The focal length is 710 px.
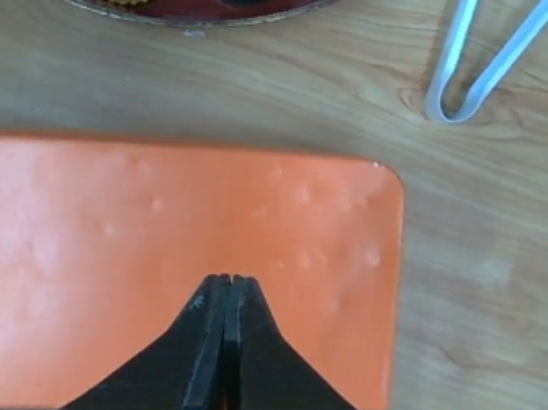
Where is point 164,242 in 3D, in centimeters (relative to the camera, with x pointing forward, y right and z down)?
(25.5, -4.0, 1.4)

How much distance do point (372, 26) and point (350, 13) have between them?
0.038 ft

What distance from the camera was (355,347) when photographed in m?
0.260

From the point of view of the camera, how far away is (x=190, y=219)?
25.5cm

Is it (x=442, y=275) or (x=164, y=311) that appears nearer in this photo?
(x=164, y=311)

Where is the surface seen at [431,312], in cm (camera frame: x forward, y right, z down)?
(33.5, 7.4, 5.1)

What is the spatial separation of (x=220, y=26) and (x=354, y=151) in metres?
0.084

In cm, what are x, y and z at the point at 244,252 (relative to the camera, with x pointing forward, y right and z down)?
(25.7, -1.1, 1.7)

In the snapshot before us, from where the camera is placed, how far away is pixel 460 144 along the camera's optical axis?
0.331 metres

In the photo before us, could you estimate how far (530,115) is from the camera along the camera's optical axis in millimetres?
331

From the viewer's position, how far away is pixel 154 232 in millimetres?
255

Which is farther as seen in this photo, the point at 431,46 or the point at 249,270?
the point at 431,46

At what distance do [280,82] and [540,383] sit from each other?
0.190 m

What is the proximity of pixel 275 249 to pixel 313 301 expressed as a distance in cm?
2.4

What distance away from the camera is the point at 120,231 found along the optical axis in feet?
0.833

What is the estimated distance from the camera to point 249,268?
0.843 ft

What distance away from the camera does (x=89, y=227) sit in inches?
9.98

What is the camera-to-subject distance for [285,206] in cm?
25.8

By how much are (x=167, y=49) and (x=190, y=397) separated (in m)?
0.261
